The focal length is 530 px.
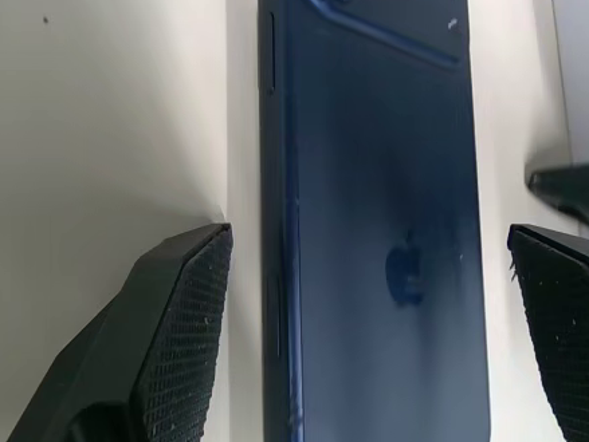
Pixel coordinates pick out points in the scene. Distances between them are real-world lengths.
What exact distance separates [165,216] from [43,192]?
0.022 meters

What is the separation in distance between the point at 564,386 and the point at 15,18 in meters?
0.105

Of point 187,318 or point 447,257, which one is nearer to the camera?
point 187,318

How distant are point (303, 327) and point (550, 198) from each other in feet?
0.440

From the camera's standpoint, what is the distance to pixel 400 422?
4.90 inches

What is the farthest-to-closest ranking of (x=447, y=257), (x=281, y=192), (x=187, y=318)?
(x=447, y=257) → (x=281, y=192) → (x=187, y=318)

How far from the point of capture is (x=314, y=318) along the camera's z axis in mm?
108

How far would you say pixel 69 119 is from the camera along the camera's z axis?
0.090 metres

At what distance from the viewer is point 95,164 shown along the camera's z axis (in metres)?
0.093

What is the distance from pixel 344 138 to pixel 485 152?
3.14 inches

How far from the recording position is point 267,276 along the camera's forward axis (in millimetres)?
110

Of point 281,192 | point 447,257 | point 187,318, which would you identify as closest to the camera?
point 187,318

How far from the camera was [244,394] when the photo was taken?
107 millimetres

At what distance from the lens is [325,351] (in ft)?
0.359

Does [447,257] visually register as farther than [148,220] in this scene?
Yes

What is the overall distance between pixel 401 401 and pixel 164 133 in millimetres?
81

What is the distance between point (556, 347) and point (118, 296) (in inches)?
2.62

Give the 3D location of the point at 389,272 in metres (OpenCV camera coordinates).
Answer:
(0.023, 0.012, 0.126)

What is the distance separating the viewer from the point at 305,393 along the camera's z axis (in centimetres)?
10.5

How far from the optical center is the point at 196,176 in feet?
0.344

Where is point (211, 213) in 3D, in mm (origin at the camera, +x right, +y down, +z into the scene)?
(-16, -2, 107)

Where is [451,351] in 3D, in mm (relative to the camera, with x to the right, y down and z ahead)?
(42, 35, 142)
